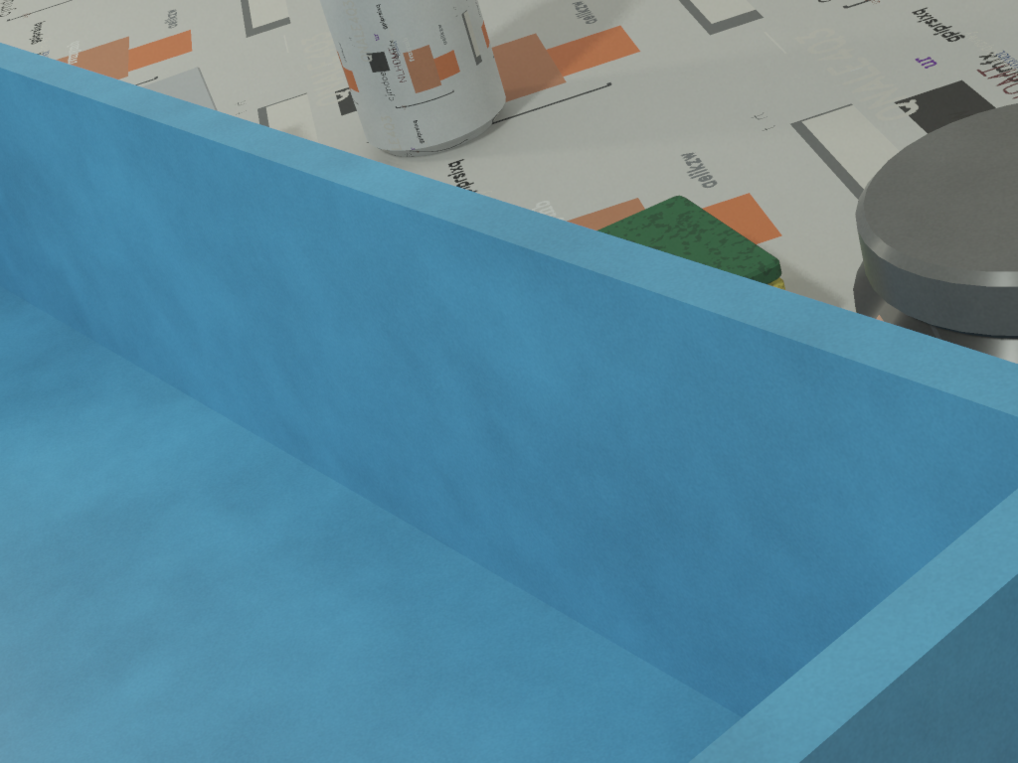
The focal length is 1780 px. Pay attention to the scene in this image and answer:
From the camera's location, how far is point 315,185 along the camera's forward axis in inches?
17.25

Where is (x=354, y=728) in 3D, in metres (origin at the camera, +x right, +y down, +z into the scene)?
(-0.038, 0.086, 0.440)

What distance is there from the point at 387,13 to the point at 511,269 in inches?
13.57

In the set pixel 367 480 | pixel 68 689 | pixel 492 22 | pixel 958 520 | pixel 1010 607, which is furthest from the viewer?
pixel 492 22

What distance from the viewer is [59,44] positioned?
3.342 feet

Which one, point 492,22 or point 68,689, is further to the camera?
point 492,22

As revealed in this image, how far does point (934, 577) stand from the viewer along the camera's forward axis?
0.823 ft

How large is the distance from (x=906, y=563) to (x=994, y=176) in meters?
0.091

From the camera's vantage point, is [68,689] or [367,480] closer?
[68,689]

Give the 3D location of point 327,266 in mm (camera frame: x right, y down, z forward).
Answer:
(-47, -30, 459)

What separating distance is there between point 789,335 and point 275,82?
0.589 meters

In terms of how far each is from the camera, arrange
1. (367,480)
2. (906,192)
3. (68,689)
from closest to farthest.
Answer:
(906,192), (68,689), (367,480)

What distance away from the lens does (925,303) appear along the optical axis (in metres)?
0.347

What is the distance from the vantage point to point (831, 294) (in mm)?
559

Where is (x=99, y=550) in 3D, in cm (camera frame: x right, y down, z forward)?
(-12.5, 5.2, 54.1)

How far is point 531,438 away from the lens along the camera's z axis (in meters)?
0.417

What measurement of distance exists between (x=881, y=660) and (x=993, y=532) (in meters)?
0.030

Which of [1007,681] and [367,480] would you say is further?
[367,480]

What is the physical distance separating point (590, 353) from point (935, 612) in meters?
0.141

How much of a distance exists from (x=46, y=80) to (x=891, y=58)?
1.076 ft

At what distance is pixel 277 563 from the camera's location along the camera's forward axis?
0.509 meters

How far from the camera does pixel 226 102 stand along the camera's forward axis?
0.859 meters

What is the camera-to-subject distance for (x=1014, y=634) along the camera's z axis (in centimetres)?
25.1
